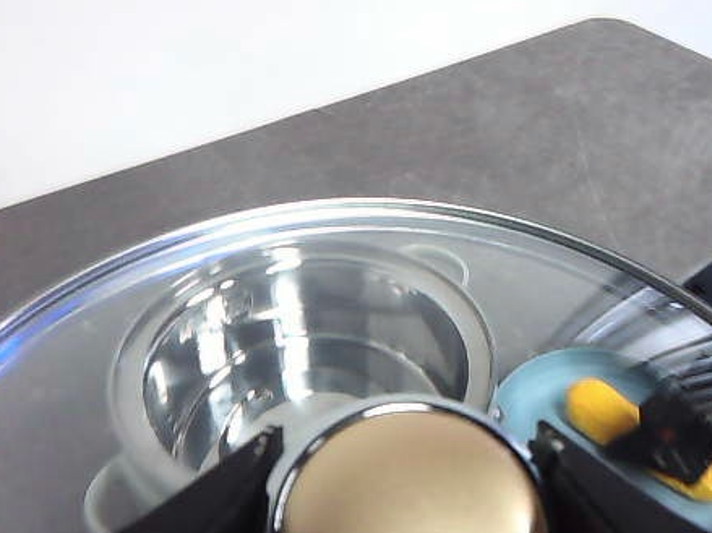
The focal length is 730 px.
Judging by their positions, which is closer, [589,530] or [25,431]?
[589,530]

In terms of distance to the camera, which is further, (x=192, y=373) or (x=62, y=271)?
(x=62, y=271)

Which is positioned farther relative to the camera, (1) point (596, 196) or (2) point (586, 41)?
(2) point (586, 41)

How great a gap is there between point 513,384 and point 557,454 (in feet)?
1.384

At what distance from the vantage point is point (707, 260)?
714 mm

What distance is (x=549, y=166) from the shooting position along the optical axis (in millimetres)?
851

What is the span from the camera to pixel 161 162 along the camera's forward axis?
2.910 feet

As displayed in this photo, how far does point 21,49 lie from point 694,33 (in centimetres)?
115.9

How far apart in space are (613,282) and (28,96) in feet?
2.391

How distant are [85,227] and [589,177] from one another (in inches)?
21.70

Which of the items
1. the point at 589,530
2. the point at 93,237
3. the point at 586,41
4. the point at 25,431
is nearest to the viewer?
the point at 589,530

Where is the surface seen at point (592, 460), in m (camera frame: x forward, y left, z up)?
(0.110, -0.036, -0.030)

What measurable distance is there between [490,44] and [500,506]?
1.074 meters

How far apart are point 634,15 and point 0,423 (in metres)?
1.277

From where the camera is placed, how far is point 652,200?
2.602 feet

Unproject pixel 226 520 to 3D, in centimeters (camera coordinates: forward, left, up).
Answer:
(9.7, 1.7, -3.3)

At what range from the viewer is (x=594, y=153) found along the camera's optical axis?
868 mm

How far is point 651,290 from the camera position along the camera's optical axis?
198 mm

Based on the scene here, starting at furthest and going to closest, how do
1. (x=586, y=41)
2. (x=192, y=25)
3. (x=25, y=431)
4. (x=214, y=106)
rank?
(x=586, y=41) > (x=214, y=106) > (x=192, y=25) > (x=25, y=431)

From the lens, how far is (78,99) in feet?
2.672

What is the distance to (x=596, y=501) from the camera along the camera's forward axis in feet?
0.313

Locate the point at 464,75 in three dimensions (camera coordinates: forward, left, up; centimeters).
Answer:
(103.1, -15.2, 26.7)

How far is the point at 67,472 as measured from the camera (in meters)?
0.185
